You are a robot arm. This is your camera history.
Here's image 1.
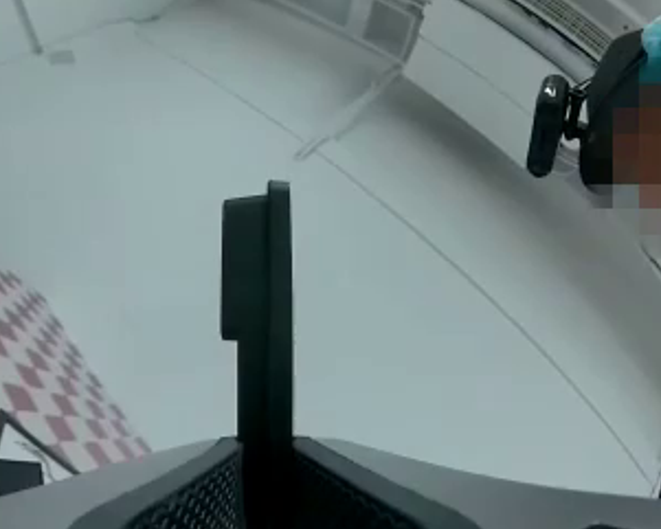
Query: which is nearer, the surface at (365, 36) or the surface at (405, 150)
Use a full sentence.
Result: Weighing the surface at (365, 36) against the surface at (405, 150) for camera distance, the nearer is the surface at (405, 150).
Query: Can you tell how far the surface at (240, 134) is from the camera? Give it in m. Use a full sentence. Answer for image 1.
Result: The range from the camera to the surface at (240, 134) is 1.52 m.
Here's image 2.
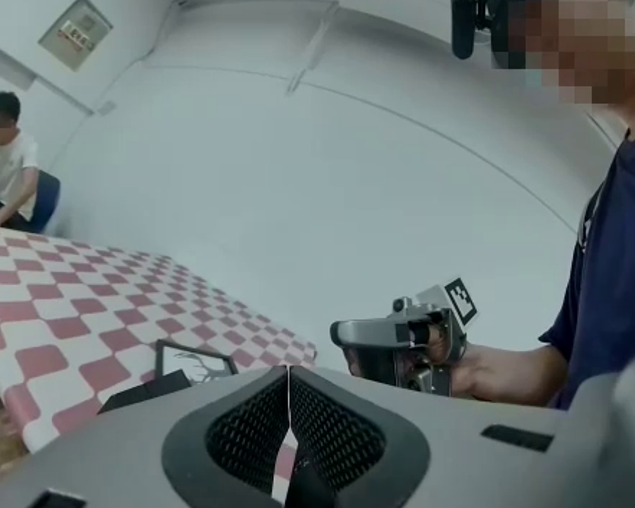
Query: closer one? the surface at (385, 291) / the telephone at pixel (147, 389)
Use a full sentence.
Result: In the depth comparison of the surface at (385, 291) and the telephone at pixel (147, 389), the closer one is the telephone at pixel (147, 389).
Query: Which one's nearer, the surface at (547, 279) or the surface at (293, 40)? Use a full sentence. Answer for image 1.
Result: The nearer to the camera, of the surface at (547, 279) and the surface at (293, 40), is the surface at (547, 279).
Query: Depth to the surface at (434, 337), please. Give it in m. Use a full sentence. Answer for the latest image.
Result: The surface at (434, 337) appears at a camera distance of 0.22 m.
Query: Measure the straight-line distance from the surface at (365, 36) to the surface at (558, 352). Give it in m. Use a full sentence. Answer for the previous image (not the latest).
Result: The surface at (365, 36) and the surface at (558, 352) are 2.15 m apart.
